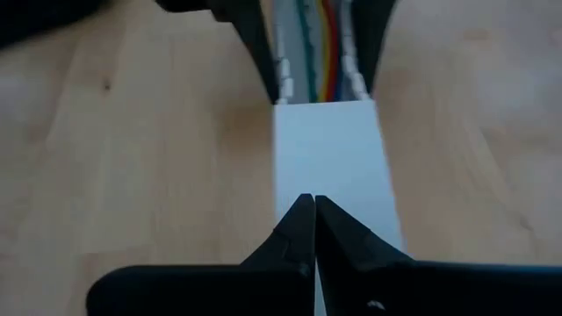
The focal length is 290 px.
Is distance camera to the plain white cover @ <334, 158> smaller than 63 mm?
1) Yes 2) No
2
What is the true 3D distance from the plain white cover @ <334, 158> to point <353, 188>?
17 mm
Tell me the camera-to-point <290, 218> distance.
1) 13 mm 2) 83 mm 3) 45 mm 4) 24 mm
2
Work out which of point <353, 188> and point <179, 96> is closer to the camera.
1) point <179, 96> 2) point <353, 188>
2
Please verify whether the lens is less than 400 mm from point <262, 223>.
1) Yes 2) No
1
